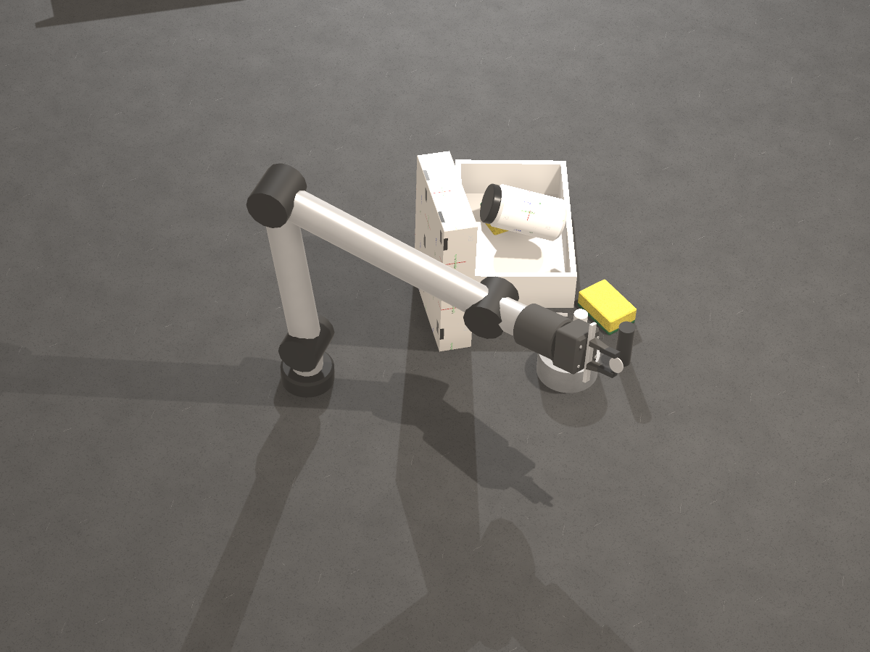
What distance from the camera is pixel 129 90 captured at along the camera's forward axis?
3697 millimetres

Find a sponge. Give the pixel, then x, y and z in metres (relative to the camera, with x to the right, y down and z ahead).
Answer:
[606,306], at (0.292, -0.033, 3.272)

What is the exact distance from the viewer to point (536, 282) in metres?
3.269

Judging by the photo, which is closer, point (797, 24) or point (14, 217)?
point (14, 217)

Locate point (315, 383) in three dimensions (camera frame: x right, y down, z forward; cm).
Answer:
(-19.4, 9.4, 313.2)

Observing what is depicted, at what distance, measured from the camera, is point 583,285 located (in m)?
3.354

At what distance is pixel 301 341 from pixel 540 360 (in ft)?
1.315

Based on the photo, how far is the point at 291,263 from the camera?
116.91 inches

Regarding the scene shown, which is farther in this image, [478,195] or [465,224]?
[478,195]

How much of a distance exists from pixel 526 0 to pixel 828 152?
2.361ft

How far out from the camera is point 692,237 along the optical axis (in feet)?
11.307

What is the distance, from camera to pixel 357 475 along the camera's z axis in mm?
3042

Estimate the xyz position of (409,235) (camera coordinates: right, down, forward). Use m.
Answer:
(-0.046, -0.161, 3.431)

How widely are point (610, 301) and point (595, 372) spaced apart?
16.2 centimetres

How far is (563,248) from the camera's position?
133.83 inches

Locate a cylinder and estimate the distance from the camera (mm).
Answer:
(626, 341), 3177 mm

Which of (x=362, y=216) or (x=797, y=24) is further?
(x=797, y=24)

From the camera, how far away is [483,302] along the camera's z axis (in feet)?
9.797

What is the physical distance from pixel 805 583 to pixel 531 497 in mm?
440
